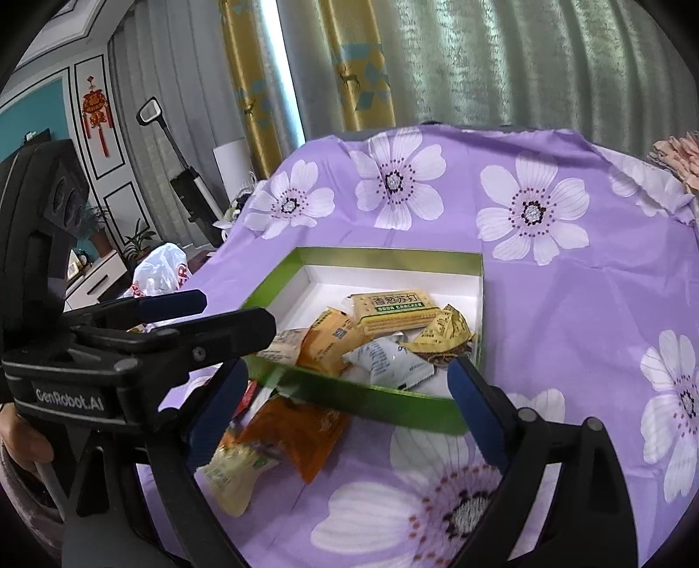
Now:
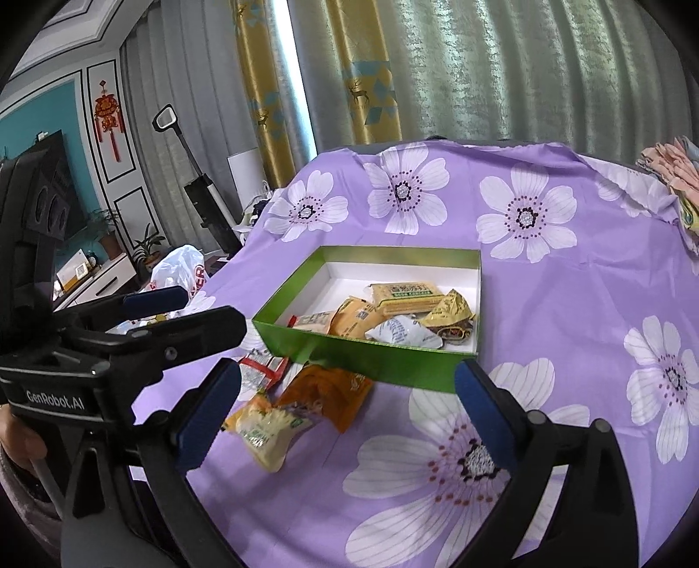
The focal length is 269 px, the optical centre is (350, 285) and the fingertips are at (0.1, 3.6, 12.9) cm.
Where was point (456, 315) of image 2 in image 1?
[451, 339]
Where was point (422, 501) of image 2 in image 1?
[400, 559]
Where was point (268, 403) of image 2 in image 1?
[231, 438]
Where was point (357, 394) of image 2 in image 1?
[328, 435]
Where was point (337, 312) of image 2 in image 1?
[311, 329]
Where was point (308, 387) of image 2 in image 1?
[269, 428]
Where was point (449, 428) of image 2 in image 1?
[436, 477]
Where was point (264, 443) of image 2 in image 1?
[226, 484]
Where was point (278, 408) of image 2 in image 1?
[242, 444]
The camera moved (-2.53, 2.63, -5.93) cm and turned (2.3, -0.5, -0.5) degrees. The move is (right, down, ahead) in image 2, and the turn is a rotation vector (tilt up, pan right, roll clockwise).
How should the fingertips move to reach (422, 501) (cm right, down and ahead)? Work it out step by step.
Match in image 1: (400, 559)
Lens distortion: too large to triangulate
Depth by eye ≈ 16.8 cm
Right of the camera ≈ 6.1 cm
Down from the camera ≈ 18.4 cm
Offset = (right, down, depth) - fingertips = (6.1, 18.4, 16.8) - (0.1, 3.6, 12.9) = (6.0, 14.8, 3.9) cm
Between the fingers? no
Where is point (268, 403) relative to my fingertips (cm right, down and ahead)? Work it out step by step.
Match in image 1: (231, 438)
Lens distortion: too large to triangulate
Depth by eye ≈ 26.8 cm
Right of the camera ≈ -9.2 cm
Down from the camera ≈ 13.1 cm
Offset = (right, down, depth) - fingertips = (-9.2, 13.1, 26.8) - (0.1, 3.6, 12.9) = (-9.3, 9.5, 13.9) cm
Between the fingers? no
